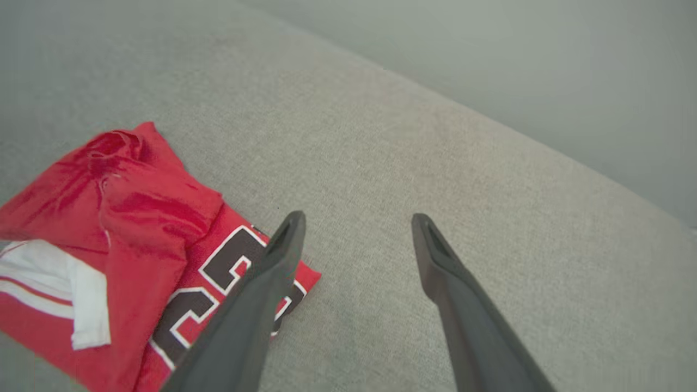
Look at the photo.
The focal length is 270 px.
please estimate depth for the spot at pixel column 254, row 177 9.5 in
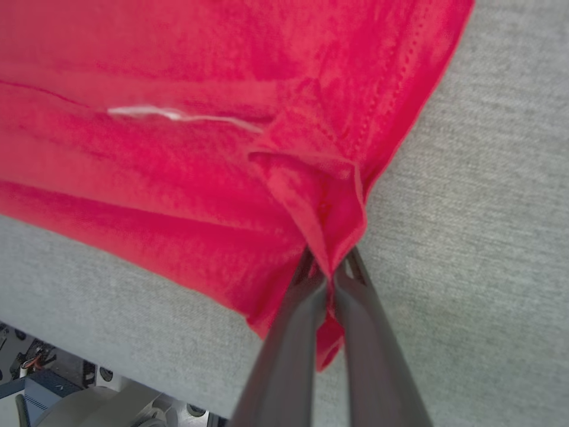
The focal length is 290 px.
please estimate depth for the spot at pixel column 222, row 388 5.0 in
